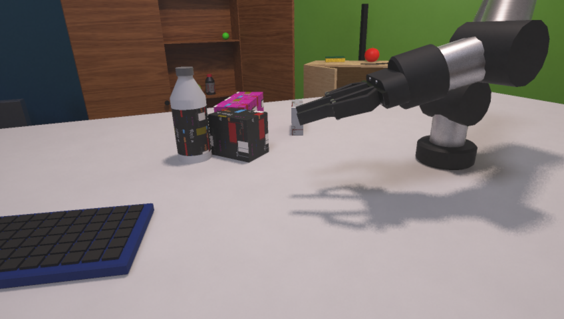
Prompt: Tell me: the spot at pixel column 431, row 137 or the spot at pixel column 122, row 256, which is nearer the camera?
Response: spot at pixel column 122, row 256

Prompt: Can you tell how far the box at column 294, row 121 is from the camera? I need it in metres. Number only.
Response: 0.756

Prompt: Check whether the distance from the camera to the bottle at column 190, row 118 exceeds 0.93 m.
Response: no

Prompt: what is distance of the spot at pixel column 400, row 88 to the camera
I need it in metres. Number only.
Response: 0.384

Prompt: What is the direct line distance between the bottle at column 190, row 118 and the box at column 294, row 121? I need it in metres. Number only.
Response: 0.253

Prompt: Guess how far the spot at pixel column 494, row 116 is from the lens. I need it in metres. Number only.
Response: 0.885

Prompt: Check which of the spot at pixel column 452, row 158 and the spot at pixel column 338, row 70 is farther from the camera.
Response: spot at pixel column 338, row 70

